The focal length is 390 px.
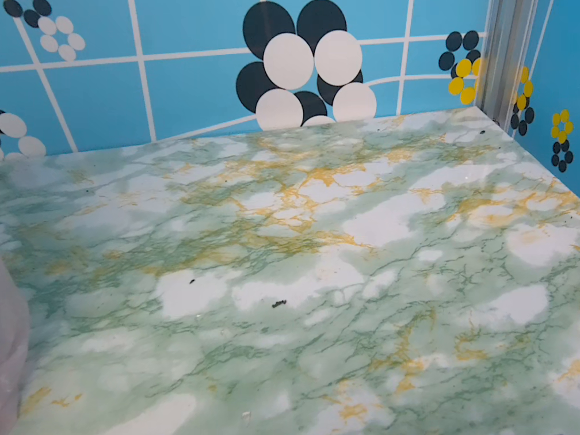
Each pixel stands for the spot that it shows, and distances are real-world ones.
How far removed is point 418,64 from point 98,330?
1.335 ft

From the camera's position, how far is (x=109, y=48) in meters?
0.43

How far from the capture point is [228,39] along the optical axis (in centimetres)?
43.2

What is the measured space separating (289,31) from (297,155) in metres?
0.14

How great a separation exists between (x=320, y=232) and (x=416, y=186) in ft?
0.32

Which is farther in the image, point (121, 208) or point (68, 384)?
point (121, 208)

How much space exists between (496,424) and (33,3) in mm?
494

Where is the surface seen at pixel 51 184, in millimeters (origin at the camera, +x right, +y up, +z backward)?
(-207, 26, -392)

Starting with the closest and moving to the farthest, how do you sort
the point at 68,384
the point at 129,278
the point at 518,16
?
the point at 68,384
the point at 129,278
the point at 518,16

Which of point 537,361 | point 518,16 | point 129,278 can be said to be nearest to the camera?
point 537,361

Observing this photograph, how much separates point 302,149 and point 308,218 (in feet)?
0.36

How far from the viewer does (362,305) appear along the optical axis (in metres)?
0.23

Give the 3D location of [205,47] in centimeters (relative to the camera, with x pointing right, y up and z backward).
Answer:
(-8.3, 16.6, -43.6)

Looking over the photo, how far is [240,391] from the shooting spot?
0.654 feet

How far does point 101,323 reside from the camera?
25.2 cm

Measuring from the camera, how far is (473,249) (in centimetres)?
25.0

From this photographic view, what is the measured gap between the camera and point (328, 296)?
240 mm

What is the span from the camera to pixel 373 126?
41.8cm

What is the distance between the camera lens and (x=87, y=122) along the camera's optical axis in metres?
0.47

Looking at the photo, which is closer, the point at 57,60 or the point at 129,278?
the point at 129,278

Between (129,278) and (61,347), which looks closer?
(61,347)

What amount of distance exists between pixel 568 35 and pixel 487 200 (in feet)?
0.66

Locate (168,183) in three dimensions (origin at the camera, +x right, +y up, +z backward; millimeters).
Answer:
(-103, 27, -371)
